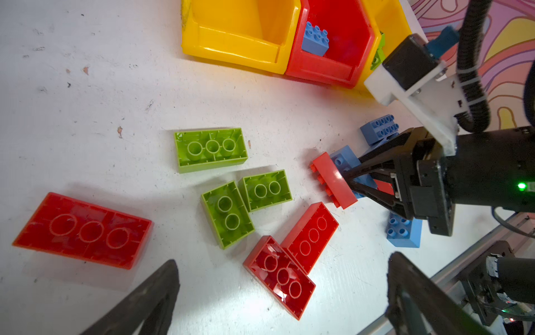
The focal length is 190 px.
the green brick at column 207, row 149 or the red lego at column 77, row 229 farther away:
the green brick
